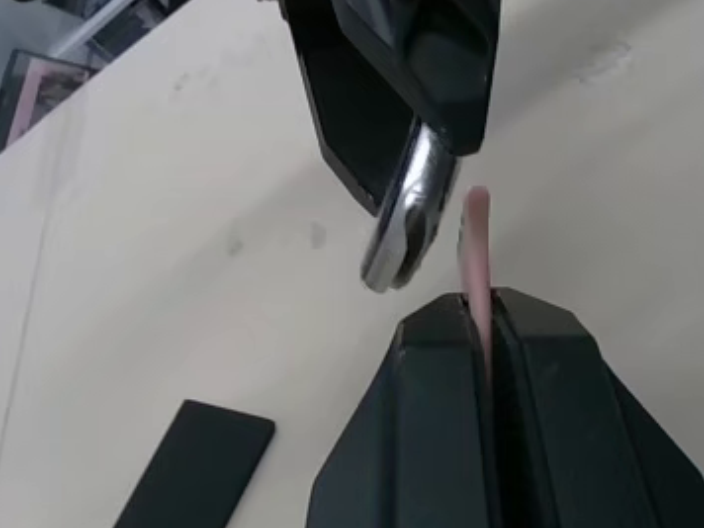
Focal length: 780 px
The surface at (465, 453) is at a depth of 63 millimetres.
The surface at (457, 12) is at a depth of 116 millimetres.
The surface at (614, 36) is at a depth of 292 millimetres.
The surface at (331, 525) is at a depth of 64 millimetres.
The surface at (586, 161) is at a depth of 262 millimetres.
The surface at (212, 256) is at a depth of 388 millimetres.
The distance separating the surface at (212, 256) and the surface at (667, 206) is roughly 229 millimetres.
